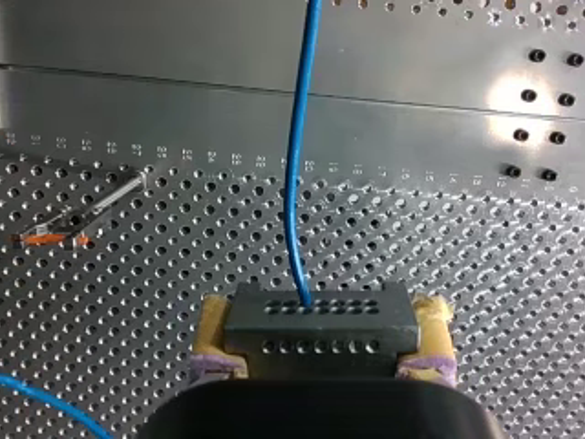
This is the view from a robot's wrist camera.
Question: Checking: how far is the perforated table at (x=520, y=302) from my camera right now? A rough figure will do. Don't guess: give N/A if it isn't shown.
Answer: 483 millimetres or so.

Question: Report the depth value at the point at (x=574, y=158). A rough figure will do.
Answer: The camera is 445 millimetres from the point at (x=574, y=158).

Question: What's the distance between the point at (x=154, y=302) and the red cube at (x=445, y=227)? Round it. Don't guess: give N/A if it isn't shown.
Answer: N/A

